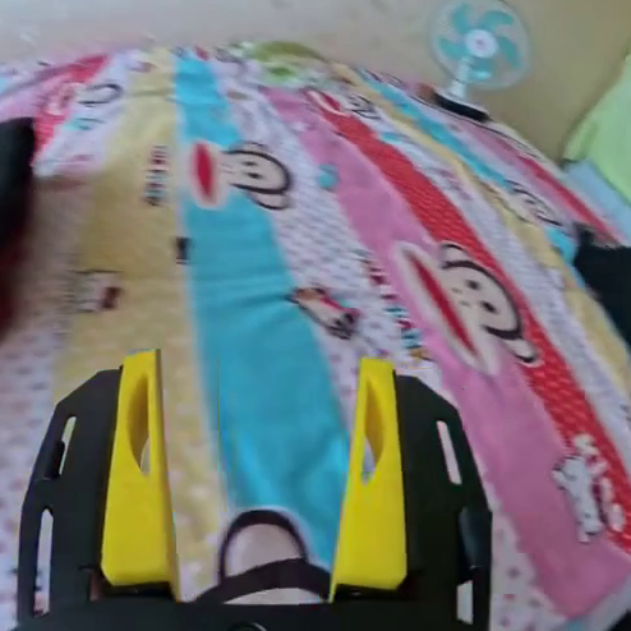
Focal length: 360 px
[INFO] depth at the spot at pixel (x=243, y=110): 69.6 cm
[INFO] range the spot at pixel (x=100, y=303) to the spot at pixel (x=188, y=239): 12.7 cm
[INFO] distance the spot at pixel (x=243, y=110) to the spot at pixel (x=69, y=173): 41.3 cm
[INFO] the spot at pixel (x=316, y=448) z distance from camera: 25.8 cm
[INFO] depth at the spot at pixel (x=521, y=188): 81.8 cm
[INFO] the spot at pixel (x=228, y=503) depth estimate: 20.9 cm
[INFO] the spot at pixel (x=100, y=303) camera range: 28.3 cm
[INFO] camera depth of the spot at pixel (x=69, y=173): 41.1 cm
